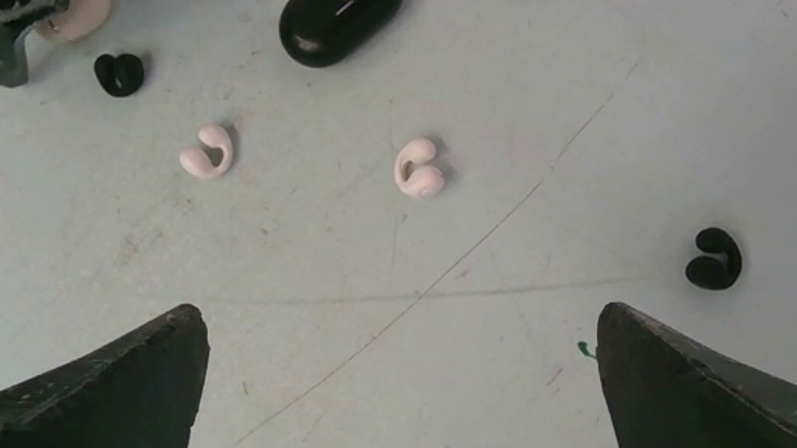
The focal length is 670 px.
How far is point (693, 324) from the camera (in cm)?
29.0
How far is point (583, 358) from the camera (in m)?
0.296
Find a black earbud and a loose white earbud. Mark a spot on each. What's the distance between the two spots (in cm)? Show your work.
Black earbud: pixel (714, 259), depth: about 28.4 cm
Loose white earbud: pixel (417, 168), depth: about 31.8 cm
Difference in the image plane: about 13.2 cm
Depth difference = 31.8 - 28.4 = 3.4 cm
Straight-line distance = sqrt(difference in the image plane^2 + depth difference^2) = sqrt(13.2^2 + 3.4^2) = 13.6 cm
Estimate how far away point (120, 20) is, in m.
0.359
